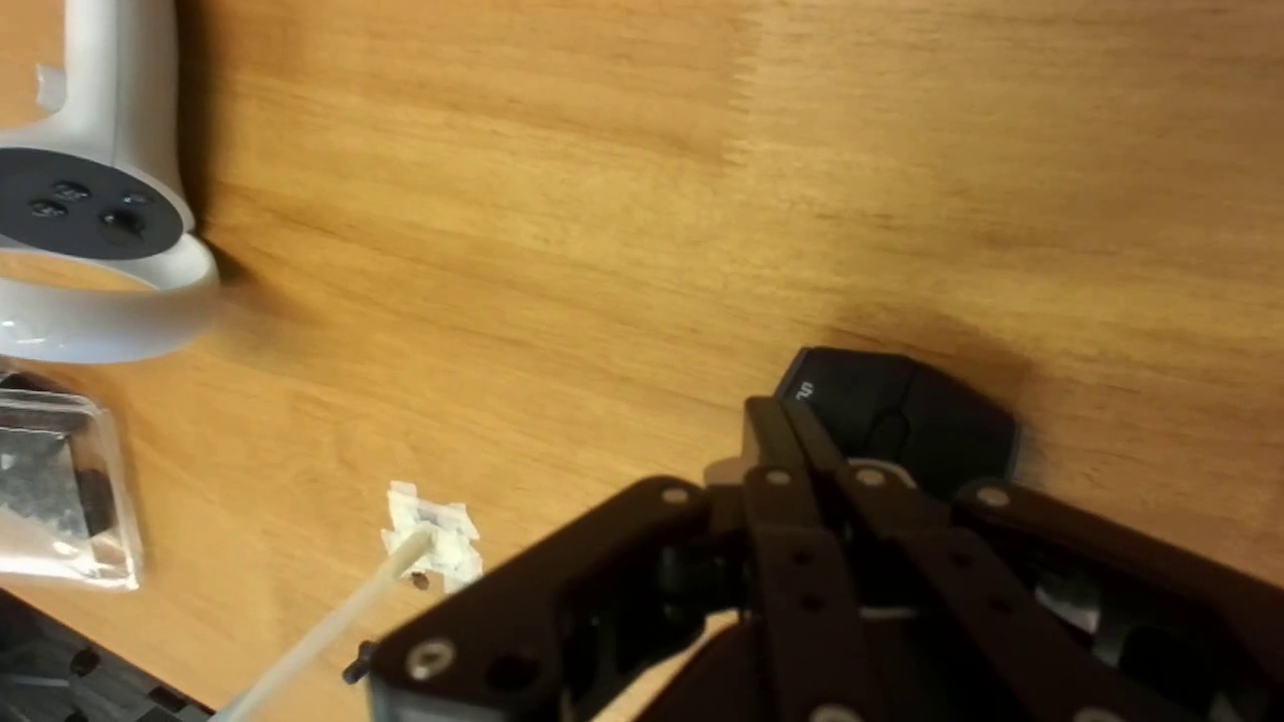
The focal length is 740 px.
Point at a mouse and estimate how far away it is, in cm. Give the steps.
Pixel: (923, 422)
Endpoints: (790, 365), (1014, 470)
Span in pixels = sqrt((1014 - 790)^2 + (470 - 365)^2) = 247 px
Physical span ≈ 5.7 cm
Depth = focal length * physical span / span in pixels = 740 * 5.7 / 247 = 17.1 cm
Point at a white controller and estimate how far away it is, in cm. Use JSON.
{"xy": [90, 332], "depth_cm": 22.3}
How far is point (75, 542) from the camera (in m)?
0.367
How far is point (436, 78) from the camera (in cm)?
21.9
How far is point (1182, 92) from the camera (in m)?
0.148
